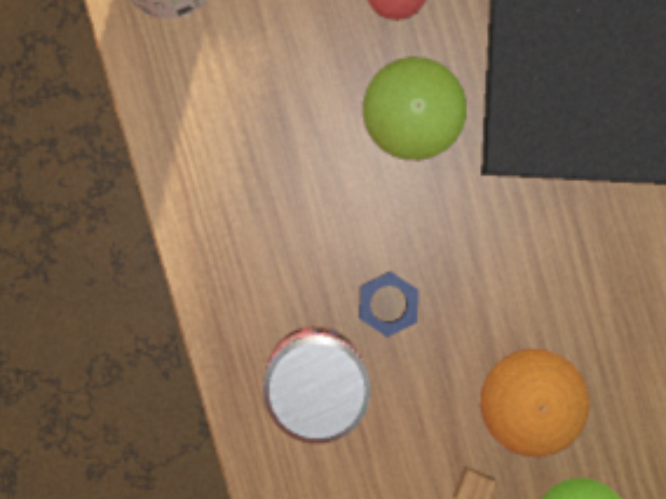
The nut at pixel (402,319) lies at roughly 114 cm from the camera.
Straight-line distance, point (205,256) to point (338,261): 9 cm.
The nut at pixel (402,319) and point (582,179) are 15 cm apart.
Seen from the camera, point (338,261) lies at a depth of 116 cm.
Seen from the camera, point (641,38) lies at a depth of 113 cm.
